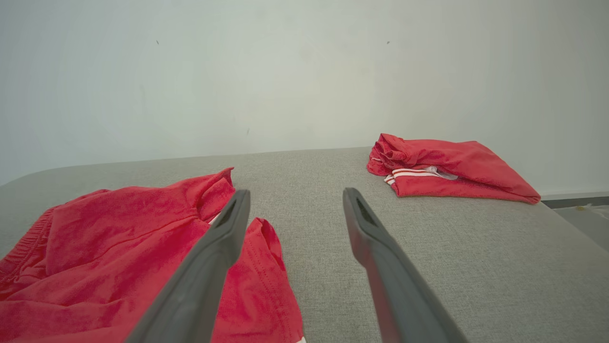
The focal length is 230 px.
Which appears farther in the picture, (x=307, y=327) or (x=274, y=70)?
(x=274, y=70)

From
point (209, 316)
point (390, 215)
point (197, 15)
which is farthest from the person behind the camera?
point (197, 15)

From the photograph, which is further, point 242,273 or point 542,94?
point 542,94

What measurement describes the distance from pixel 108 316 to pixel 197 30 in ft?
2.03

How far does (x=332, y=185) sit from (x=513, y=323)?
0.24 m

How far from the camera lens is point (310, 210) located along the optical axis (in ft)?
1.00

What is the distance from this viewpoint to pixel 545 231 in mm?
265

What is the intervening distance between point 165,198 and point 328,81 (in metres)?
0.50

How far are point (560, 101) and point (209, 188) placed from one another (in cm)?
92.1

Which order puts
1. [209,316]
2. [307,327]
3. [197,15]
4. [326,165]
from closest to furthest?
[209,316] → [307,327] → [326,165] → [197,15]

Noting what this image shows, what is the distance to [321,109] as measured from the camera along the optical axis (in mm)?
638

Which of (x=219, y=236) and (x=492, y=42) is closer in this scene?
(x=219, y=236)

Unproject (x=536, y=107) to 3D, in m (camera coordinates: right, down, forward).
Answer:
(0.643, -0.230, 0.623)

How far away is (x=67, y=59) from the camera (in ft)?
1.91

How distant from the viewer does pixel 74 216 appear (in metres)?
0.23

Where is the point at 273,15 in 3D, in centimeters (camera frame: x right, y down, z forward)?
(-7.4, -41.0, 53.8)

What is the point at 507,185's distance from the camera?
0.32 metres

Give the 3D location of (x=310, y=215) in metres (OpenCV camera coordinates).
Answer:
(0.007, 0.031, 0.298)

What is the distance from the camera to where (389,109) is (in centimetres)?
63.6

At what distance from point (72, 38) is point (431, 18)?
0.90 meters

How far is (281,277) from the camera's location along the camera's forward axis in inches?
7.77

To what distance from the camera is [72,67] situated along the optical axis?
0.59 m

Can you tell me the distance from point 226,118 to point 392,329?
2.237 ft
